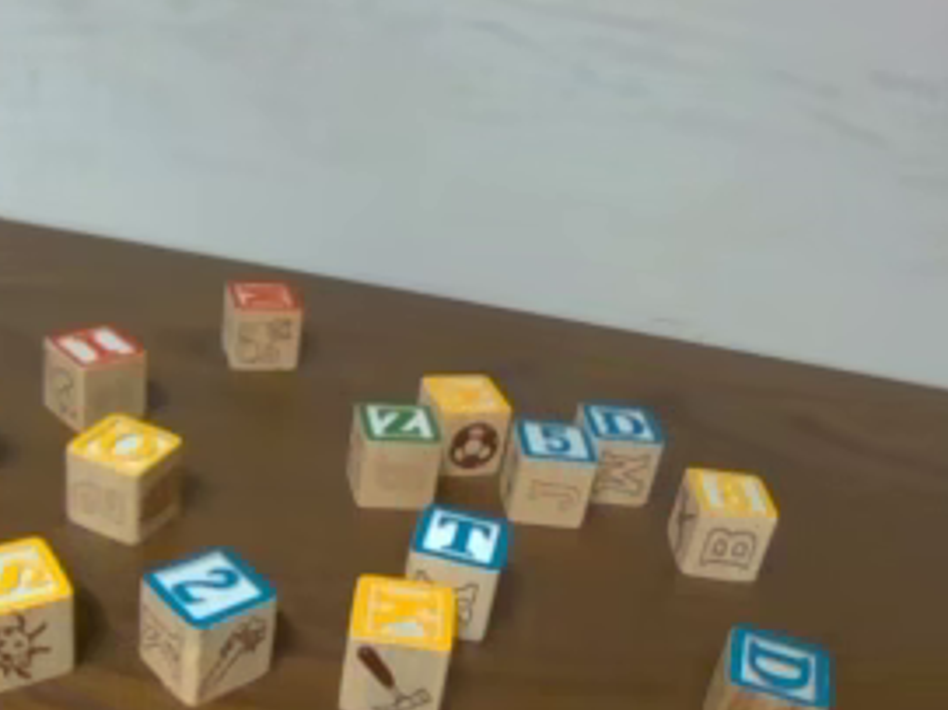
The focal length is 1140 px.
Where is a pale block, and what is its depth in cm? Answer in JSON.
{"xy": [208, 596], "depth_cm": 32.9}
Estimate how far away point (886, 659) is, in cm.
41.2
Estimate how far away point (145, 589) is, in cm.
32.9
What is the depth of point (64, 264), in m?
0.58
